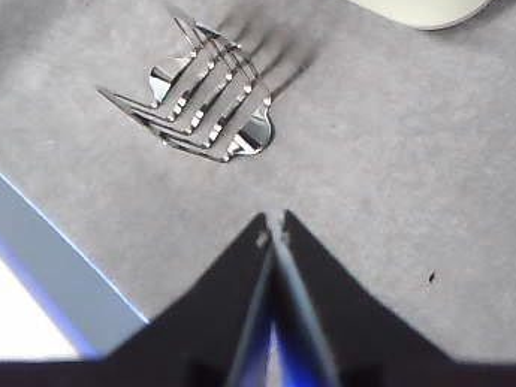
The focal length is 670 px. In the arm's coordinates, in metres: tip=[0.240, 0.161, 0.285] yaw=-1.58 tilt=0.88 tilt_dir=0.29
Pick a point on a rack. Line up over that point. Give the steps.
Rack: pixel (204, 99)
Going straight down, the gripper lands at: (443, 376)
Offset right in the image ≈ -0.147 m
Offset up in the image ≈ 0.181 m
Image right, in the arm's axes = (cos(yaw), sin(yaw)) = (cos(-1.58), sin(-1.58)) = (-0.009, -1.000)
Image up, in the arm's axes = (-sin(yaw), cos(yaw)) = (1.000, -0.009)
Move = offset right × image right + offset up × image up = -0.147 × (-0.009, -1.000) + 0.181 × (1.000, -0.009) = (0.182, 0.145) m
Goal = tip + move = (0.240, 0.161) + (0.182, 0.145) = (0.422, 0.306) m
Distance to move = √(0.182² + 0.145²) = 0.233 m
Already lined up (within 0.02 m)? 0.233 ≥ 0.02, so no
